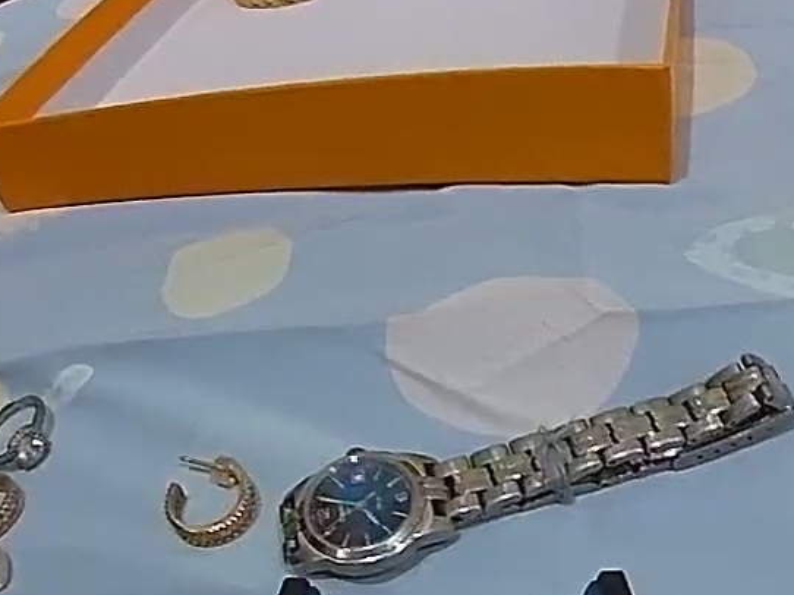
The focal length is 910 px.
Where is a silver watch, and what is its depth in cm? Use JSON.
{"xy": [369, 512], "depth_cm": 15.3}
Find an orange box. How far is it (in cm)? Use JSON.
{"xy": [141, 109], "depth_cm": 22.2}
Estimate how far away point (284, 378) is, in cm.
18.4
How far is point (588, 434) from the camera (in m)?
0.15
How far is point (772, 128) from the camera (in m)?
0.21
